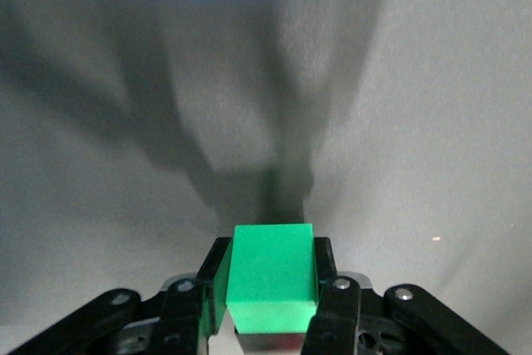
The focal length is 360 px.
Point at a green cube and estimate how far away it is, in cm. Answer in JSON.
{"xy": [271, 299], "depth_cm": 12.8}
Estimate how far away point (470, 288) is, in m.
0.244
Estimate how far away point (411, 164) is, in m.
0.161
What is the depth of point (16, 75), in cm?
12.0
